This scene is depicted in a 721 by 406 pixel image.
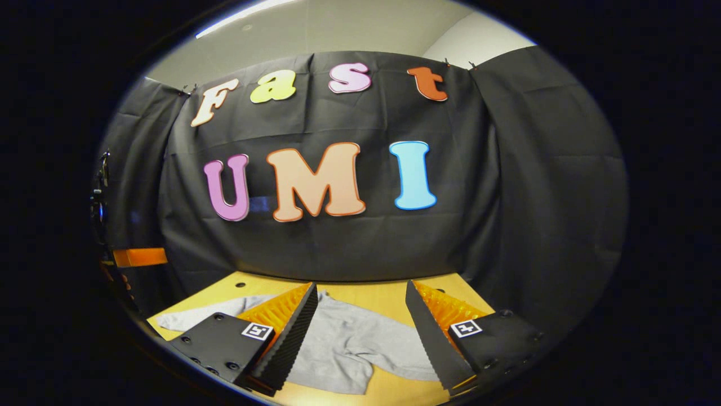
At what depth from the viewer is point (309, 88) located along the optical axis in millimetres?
679

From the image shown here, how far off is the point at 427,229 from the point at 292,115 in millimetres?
825

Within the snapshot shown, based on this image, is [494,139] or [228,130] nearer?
[228,130]

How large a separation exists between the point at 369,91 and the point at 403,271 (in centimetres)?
95.8

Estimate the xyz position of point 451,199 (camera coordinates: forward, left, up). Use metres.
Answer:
(0.727, -0.400, 0.041)

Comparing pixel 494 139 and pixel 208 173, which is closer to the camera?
pixel 208 173

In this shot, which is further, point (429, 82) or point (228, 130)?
point (429, 82)

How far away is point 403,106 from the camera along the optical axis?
71.7cm

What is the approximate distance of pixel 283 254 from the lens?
2.308ft

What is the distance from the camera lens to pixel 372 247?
70.9 cm

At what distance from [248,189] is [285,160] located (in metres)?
0.219

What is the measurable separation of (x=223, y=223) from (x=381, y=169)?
76.3 cm

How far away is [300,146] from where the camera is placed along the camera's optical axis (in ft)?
2.244

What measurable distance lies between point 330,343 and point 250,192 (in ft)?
2.308

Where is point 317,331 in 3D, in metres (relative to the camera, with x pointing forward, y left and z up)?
(0.378, 0.119, -0.384)

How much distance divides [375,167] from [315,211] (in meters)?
0.314

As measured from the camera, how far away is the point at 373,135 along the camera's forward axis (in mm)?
711

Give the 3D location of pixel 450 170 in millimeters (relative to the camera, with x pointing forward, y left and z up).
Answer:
(738, -412, 198)

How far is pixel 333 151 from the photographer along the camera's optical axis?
27.24 inches

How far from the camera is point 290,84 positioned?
66.6 cm

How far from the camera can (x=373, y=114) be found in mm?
711
